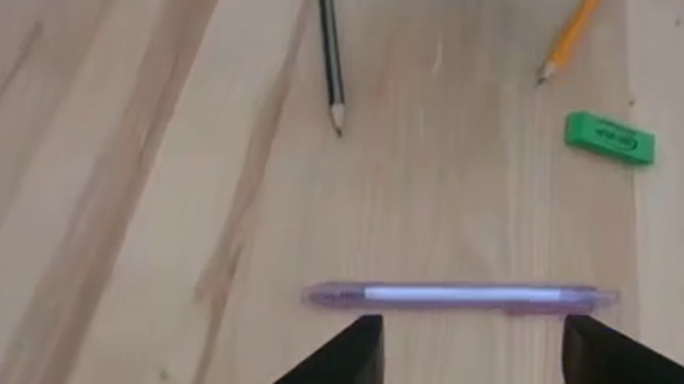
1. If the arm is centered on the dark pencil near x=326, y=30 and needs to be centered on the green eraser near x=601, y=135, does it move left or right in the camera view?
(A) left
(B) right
B
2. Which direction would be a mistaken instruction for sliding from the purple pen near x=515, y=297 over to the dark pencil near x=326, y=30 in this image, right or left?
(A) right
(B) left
A
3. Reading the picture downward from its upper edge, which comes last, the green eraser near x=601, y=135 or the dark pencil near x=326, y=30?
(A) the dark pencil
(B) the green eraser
B
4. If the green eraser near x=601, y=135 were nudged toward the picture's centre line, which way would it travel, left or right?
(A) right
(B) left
B
